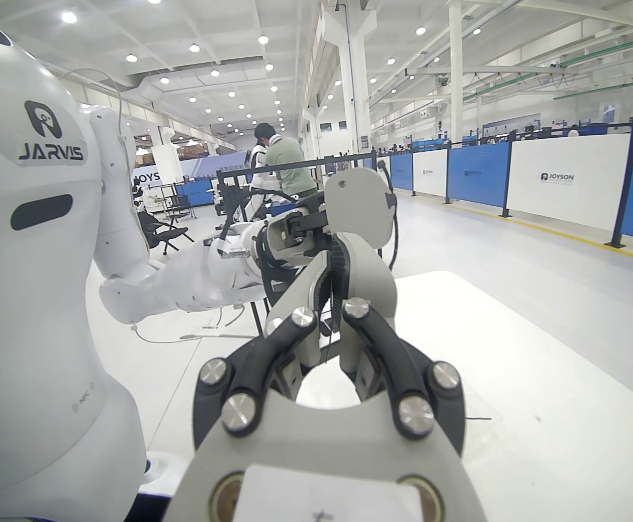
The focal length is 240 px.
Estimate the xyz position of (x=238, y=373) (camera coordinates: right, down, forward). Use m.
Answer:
(-0.022, 0.032, 0.070)

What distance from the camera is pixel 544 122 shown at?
13.390 feet

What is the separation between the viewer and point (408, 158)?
490.8cm

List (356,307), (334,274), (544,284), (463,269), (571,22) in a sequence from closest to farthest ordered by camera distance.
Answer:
(356,307) → (334,274) → (544,284) → (463,269) → (571,22)

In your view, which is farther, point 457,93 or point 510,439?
point 457,93

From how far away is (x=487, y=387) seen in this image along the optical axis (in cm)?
40.8

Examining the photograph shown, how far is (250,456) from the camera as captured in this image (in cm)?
5.3

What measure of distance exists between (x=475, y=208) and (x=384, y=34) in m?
3.641

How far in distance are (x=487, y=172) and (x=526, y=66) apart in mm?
3312

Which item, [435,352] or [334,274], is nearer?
[334,274]

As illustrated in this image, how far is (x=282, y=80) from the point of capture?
18.642 feet

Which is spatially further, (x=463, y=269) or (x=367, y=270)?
(x=463, y=269)

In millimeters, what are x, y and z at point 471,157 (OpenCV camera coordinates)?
(2350, -1542, 3394)

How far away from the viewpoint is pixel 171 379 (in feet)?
5.121

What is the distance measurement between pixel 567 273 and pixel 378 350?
8.603 ft

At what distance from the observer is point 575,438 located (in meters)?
0.302

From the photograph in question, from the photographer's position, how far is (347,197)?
165mm

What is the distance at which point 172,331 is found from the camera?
2056mm

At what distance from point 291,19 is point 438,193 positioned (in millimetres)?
4044

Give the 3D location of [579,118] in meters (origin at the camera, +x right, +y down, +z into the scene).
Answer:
(4.604, -2.489, 3.598)

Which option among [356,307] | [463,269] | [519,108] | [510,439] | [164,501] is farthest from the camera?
[519,108]

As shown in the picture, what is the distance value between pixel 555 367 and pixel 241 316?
2.029 m

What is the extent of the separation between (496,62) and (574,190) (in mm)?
4413
